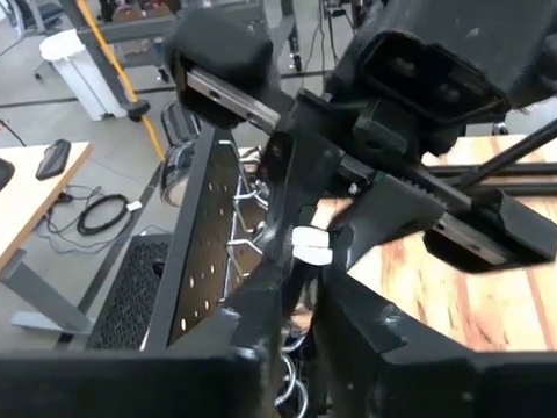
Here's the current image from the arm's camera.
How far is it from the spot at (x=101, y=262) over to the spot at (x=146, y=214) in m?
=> Approximately 0.37 metres.
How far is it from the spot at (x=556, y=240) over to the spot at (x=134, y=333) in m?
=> Approximately 0.91 metres.
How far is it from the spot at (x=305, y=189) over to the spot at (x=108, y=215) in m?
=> Approximately 2.29 metres.
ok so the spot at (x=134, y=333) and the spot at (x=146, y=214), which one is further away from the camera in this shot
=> The farther one is the spot at (x=146, y=214).
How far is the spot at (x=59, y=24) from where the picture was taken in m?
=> It's 3.79 metres away.
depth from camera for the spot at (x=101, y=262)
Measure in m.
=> It's about 1.94 metres away.
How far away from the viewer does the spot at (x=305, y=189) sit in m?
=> About 0.15 metres.
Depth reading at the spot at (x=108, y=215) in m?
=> I'd say 2.20 metres.
